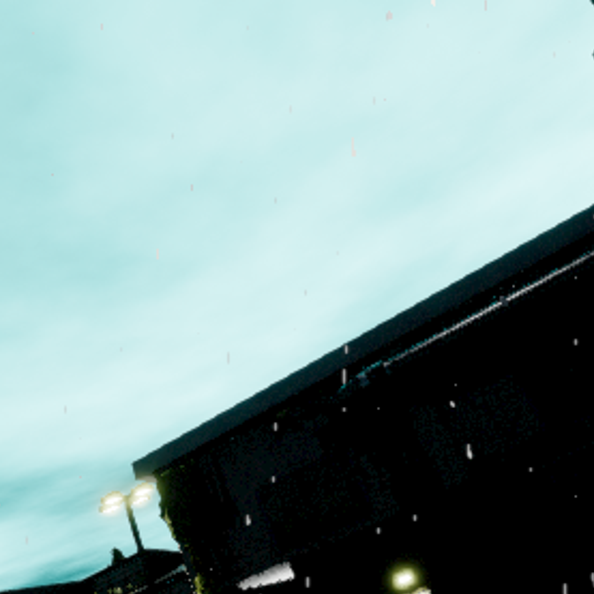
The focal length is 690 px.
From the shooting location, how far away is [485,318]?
71.3 ft

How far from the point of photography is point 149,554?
39971 millimetres

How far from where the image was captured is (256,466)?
25.3 m

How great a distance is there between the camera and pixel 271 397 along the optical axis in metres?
24.6

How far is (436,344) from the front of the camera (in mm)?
22117
